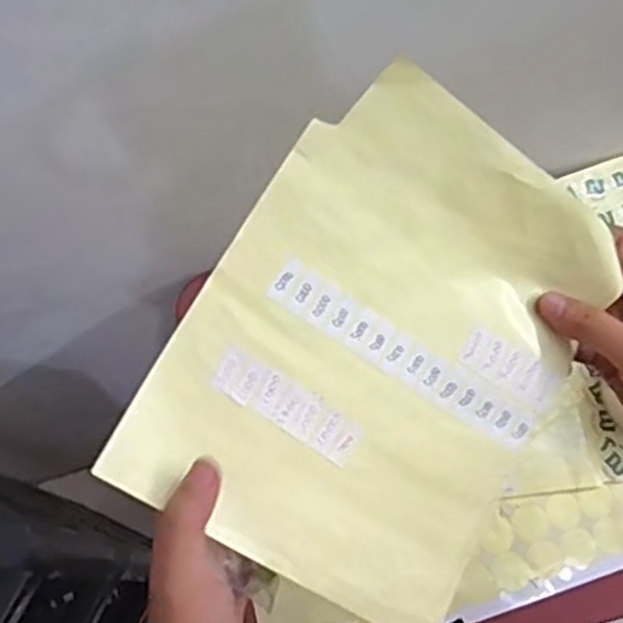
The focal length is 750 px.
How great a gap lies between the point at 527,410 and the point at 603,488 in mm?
337

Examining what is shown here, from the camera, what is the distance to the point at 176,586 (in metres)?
0.28

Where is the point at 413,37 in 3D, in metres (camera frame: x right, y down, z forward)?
(0.108, -0.288, 0.778)

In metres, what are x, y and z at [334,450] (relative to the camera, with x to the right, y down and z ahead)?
(0.010, 0.059, 0.320)

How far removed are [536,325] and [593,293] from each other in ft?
0.10

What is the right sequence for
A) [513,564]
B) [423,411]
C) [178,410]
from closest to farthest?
1. [178,410]
2. [423,411]
3. [513,564]

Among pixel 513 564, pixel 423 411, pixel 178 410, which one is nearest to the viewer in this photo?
pixel 178 410

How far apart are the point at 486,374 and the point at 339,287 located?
8.0 cm

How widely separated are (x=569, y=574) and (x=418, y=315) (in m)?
0.39

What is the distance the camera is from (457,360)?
1.101 ft

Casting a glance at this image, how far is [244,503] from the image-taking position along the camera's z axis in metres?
0.30

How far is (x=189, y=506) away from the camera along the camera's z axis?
0.28 m

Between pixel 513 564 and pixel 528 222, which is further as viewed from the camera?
pixel 513 564

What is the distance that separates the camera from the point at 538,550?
24.23 inches

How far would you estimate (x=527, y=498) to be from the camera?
0.62 meters

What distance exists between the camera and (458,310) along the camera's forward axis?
13.25 inches

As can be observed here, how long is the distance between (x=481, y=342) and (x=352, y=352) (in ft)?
0.20

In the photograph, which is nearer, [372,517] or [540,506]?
[372,517]

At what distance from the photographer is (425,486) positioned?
0.33 metres

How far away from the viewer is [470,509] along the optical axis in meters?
0.34

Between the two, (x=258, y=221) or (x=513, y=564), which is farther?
(x=513, y=564)

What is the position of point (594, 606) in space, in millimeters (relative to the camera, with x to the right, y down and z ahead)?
(227, 236, 596)

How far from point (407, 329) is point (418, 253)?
0.112ft
